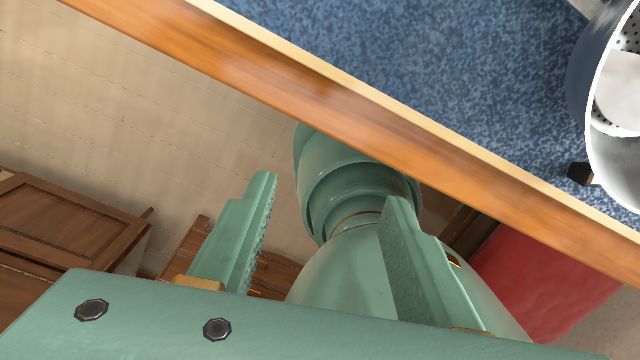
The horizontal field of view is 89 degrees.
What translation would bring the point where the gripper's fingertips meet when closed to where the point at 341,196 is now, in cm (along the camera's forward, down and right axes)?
(56.4, 2.6, 4.3)

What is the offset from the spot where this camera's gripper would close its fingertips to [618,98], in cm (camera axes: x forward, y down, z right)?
(10.6, -7.5, 23.4)

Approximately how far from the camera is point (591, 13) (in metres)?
0.250

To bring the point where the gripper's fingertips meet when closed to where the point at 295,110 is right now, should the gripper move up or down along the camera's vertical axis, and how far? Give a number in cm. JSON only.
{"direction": "up", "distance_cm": 8.0}

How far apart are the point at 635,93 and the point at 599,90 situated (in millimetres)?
25

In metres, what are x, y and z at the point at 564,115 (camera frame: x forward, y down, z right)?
(0.315, -0.062, 0.237)

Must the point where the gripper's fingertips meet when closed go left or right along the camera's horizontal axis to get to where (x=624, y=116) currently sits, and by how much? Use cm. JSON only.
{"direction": "right", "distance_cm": 24.4}

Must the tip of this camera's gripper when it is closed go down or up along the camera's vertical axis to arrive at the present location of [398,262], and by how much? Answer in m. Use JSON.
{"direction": "down", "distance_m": 0.019}

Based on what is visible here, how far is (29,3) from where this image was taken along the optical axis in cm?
111.4

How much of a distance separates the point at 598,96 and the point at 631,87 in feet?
0.069

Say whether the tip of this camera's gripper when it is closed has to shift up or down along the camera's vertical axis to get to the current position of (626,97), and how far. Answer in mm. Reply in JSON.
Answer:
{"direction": "up", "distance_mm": 76}

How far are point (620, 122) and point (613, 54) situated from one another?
57 millimetres

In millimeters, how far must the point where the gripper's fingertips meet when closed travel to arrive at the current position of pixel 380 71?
191

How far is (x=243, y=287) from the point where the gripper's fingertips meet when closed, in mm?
72

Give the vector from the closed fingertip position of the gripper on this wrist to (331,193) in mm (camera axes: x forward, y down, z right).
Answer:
(585, 20, 22)

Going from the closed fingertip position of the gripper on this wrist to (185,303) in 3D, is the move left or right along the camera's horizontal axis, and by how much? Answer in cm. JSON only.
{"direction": "left", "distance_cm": 2.8}

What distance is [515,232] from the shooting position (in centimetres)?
84.1

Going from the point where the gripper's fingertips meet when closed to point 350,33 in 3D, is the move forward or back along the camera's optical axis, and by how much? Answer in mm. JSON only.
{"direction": "forward", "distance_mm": 134}

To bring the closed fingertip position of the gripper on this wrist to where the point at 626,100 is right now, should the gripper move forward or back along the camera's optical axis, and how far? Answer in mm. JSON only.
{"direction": "forward", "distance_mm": 106}

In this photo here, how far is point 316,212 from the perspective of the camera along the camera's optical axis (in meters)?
0.758
